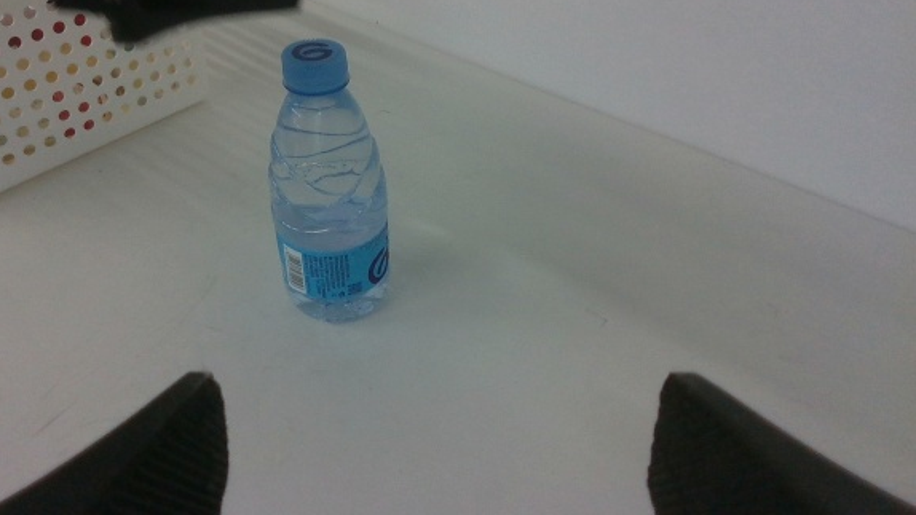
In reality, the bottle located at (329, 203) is 2.5 inches wide.
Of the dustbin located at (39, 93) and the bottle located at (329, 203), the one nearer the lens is the bottle.
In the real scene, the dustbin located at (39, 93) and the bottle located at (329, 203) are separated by 10.7 inches, point to point.
